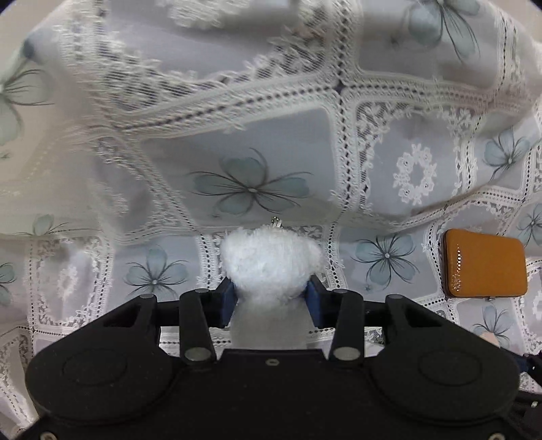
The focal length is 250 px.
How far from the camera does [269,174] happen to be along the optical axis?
0.491 ft

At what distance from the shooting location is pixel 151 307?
0.262ft

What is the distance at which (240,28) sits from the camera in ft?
0.295

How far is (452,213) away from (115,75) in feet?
1.031

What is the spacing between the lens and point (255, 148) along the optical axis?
0.134 m

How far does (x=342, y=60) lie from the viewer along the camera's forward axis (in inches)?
4.21

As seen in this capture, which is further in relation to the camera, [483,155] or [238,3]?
[483,155]

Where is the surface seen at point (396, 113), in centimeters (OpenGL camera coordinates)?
(7.7, 6.6, -13.3)

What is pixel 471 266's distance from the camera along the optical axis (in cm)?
21.8

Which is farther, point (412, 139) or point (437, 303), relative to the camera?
point (437, 303)

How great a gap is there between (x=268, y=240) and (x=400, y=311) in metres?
0.070

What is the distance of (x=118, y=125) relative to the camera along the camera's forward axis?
11.1 cm

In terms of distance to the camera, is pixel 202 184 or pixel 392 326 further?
pixel 202 184

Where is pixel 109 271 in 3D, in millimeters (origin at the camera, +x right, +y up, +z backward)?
(-183, -58, -238)

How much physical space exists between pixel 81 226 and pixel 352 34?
0.282 meters

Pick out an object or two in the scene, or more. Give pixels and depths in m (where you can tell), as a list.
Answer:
- lace cloth (305,152)
- white plush toy (271,261): 0.120 m

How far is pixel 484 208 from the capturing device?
8.40 inches

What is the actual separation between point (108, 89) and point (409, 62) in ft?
0.514
